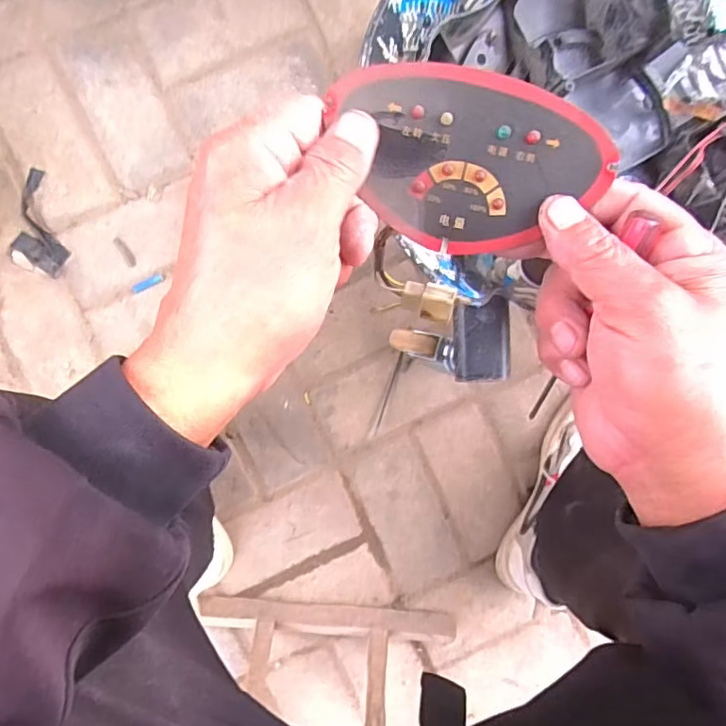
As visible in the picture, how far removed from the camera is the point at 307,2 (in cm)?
70.2

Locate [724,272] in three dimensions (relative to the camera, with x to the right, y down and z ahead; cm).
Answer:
(15.0, -3.8, 23.5)

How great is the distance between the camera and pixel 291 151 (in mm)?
228

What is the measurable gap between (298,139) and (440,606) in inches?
26.10

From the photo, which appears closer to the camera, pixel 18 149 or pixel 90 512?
pixel 90 512

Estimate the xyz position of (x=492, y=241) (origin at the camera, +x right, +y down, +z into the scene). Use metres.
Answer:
(0.060, -0.056, 0.264)

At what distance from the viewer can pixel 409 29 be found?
42.6 centimetres

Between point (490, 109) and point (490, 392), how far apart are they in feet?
1.714

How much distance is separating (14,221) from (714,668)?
0.783 metres

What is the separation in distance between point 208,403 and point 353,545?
0.569m

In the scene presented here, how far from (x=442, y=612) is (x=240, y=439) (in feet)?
1.117

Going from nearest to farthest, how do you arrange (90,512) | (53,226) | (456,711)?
1. (90,512)
2. (456,711)
3. (53,226)

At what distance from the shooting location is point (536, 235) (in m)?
0.258

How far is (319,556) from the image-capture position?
28.67 inches

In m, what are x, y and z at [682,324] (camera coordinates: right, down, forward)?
(0.123, -0.015, 0.219)

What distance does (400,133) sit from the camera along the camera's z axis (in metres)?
0.248

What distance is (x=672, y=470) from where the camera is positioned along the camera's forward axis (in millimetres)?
226

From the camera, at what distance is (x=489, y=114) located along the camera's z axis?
0.245 m

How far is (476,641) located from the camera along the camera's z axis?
0.752m

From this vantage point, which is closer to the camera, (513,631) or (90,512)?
(90,512)

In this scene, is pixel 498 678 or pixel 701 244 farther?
pixel 498 678

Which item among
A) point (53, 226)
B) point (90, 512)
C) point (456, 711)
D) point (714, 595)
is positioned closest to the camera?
point (90, 512)

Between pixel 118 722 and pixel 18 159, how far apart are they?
26.18 inches
